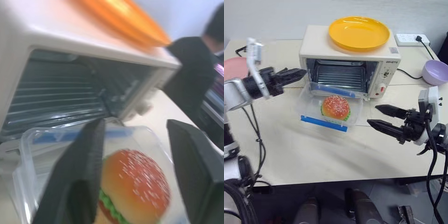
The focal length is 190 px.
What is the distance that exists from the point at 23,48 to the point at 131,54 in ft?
0.366

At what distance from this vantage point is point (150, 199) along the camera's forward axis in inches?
7.02

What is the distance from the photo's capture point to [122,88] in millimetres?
374

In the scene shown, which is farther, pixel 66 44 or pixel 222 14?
pixel 222 14

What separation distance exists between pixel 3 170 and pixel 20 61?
0.440 feet

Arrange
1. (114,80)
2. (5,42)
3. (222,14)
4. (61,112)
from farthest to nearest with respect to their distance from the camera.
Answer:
(222,14)
(114,80)
(61,112)
(5,42)

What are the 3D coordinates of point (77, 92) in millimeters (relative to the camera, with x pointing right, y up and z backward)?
(-62, 34, -337)

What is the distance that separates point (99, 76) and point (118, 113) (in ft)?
0.306

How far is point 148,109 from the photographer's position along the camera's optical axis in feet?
1.276

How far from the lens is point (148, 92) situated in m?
0.346

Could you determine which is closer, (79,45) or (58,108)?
(79,45)

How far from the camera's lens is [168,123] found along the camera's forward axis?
98 mm

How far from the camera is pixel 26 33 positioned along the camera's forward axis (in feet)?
0.386

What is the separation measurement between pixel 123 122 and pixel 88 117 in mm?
90

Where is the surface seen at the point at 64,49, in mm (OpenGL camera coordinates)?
(-36, 48, -142)

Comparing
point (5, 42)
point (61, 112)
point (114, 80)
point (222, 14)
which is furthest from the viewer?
point (222, 14)

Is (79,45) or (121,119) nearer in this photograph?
(79,45)

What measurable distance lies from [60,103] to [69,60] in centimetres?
13.7

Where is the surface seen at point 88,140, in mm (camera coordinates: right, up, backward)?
(-9, -12, -76)

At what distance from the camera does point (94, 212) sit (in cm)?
7.1

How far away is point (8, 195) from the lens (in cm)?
19.5

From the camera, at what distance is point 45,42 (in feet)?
0.421

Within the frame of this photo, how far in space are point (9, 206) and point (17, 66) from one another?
0.147 m
